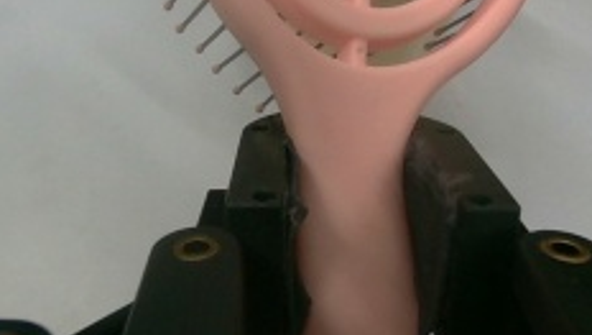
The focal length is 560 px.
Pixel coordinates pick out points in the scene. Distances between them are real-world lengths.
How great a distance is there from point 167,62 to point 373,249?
7.98 inches

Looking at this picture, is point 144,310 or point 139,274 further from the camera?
point 139,274

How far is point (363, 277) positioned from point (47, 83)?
21.5 centimetres

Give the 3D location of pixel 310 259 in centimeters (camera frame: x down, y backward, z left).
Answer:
(1.4, -8.6, -0.2)

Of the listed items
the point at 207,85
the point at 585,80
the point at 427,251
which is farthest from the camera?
the point at 585,80

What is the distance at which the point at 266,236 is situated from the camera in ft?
0.243

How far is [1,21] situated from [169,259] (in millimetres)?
248

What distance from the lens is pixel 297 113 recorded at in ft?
0.280

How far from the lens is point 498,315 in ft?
0.255

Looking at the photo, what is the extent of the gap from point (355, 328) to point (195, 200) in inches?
6.31

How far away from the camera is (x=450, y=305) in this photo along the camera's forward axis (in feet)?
0.252

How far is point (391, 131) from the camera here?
87 mm

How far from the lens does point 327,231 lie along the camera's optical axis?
86 millimetres

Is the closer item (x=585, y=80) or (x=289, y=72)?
(x=289, y=72)

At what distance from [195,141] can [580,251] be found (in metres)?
0.192

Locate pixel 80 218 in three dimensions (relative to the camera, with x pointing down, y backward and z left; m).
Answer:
(0.020, -0.223, 0.086)

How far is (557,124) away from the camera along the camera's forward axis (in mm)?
273

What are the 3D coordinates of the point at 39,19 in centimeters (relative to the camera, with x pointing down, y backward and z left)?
(-7.3, -26.8, 12.7)

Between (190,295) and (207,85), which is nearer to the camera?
(190,295)

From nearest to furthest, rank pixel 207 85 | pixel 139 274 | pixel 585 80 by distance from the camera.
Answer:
pixel 139 274
pixel 207 85
pixel 585 80

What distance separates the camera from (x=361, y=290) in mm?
84

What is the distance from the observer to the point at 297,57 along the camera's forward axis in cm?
8.5

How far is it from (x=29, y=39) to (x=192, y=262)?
0.236 meters
